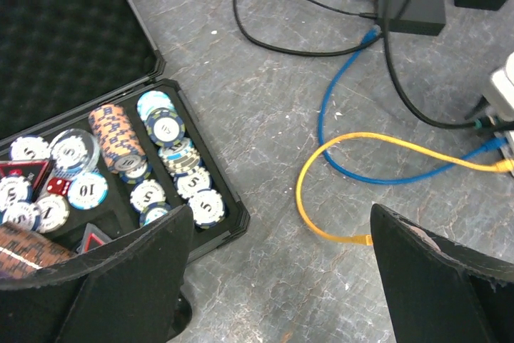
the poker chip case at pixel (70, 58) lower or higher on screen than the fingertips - higher
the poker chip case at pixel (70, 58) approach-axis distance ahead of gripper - 0.244 m
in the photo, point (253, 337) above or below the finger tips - below
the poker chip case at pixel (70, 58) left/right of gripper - left
